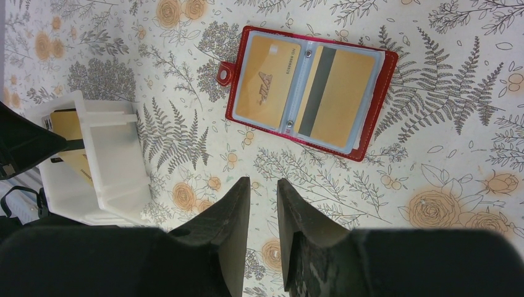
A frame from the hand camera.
From the image, the width of the card holder is estimated at 0.101 m.
The camera depth at the golden VIP card at pixel (x=270, y=66) is 0.273 m.
Taking the card holder and the golden VIP card at pixel (x=270, y=66) at their real sizes, the bigger is the card holder.
